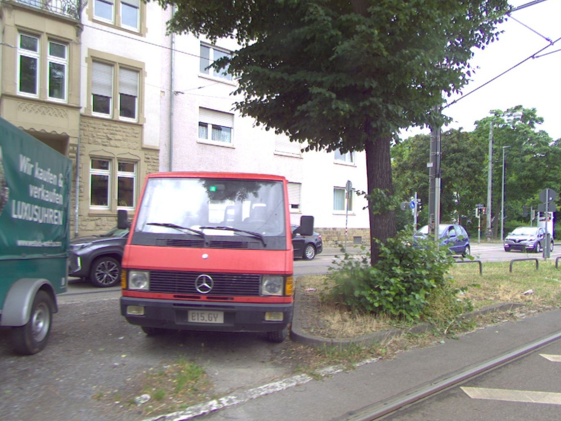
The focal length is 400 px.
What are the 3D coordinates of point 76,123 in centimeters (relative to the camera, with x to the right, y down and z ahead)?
(-738, -302, 1407)

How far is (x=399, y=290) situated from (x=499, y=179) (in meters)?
39.7

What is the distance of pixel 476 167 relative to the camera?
148ft

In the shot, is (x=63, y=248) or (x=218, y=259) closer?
(x=218, y=259)

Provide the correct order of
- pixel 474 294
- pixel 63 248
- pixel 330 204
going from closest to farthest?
1. pixel 63 248
2. pixel 474 294
3. pixel 330 204

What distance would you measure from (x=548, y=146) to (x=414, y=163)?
11.9m

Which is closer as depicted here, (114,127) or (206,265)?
(206,265)

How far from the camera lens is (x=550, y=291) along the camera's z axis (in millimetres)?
8498

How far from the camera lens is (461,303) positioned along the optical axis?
6.47 meters

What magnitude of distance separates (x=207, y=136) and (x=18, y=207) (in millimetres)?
14950

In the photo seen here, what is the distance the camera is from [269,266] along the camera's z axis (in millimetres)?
3923

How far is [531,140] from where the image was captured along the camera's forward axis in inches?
1506

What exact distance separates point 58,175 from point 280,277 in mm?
3290

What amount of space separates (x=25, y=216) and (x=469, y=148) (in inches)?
1698

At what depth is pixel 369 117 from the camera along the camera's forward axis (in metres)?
6.38

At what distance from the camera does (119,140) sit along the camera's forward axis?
15.8m

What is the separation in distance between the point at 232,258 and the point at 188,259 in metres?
0.42

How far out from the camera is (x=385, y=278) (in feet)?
19.3

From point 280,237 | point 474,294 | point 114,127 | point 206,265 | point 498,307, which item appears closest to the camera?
point 206,265

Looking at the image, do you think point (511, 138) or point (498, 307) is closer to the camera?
point (498, 307)

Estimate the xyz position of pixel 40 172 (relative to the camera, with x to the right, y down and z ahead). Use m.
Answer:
(-2.88, -0.44, 4.63)

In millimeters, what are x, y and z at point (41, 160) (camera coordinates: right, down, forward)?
(-2922, -584, 4719)

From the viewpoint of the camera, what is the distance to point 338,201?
83.1ft
